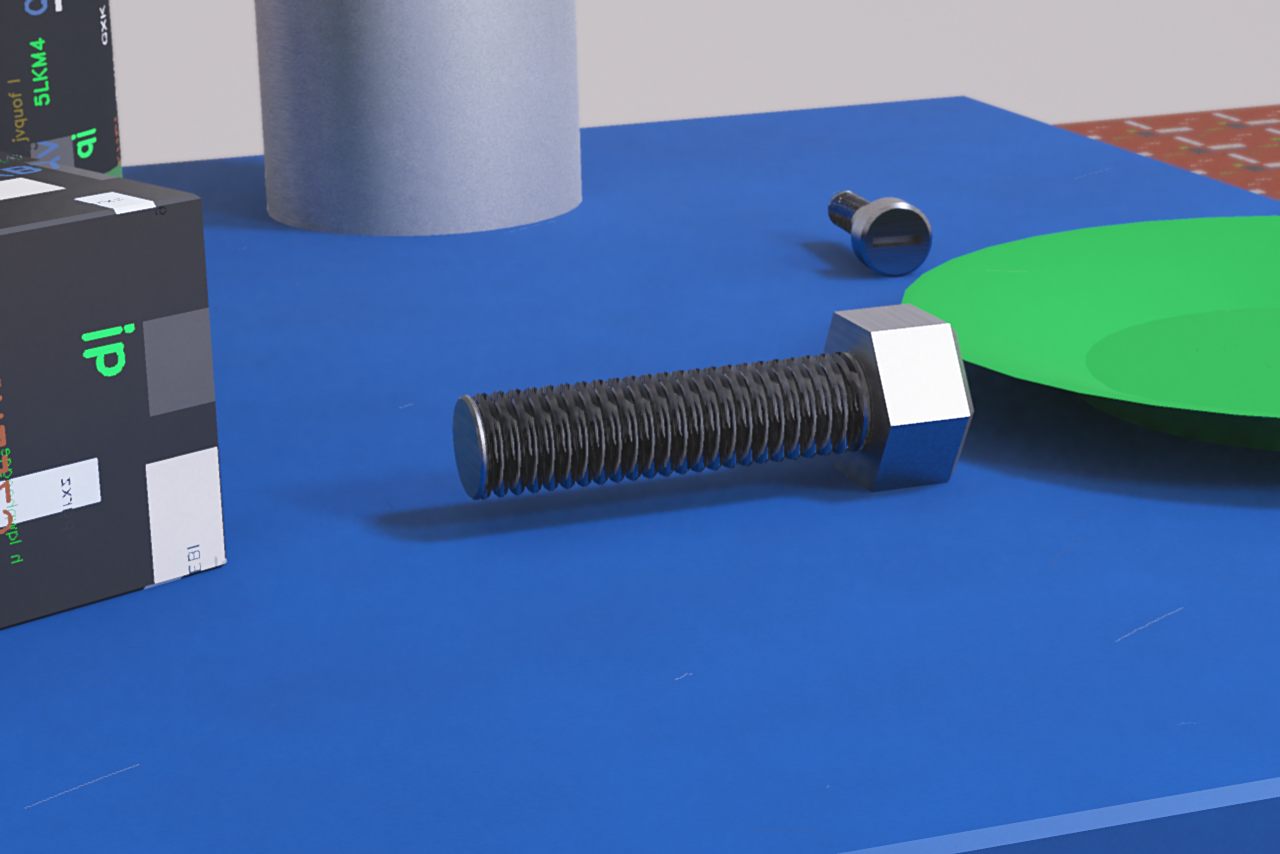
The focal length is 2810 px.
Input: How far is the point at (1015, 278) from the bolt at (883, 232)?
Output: 2.6 in
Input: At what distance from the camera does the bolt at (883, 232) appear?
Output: 27.5 in
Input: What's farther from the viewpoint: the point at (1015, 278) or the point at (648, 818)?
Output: the point at (1015, 278)
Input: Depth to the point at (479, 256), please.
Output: 29.1 in
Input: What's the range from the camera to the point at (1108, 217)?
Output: 30.2 in
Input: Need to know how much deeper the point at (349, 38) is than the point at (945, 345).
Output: 9.0 in
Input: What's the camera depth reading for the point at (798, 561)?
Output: 19.5 in
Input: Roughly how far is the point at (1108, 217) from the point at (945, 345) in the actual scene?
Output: 10.0 in
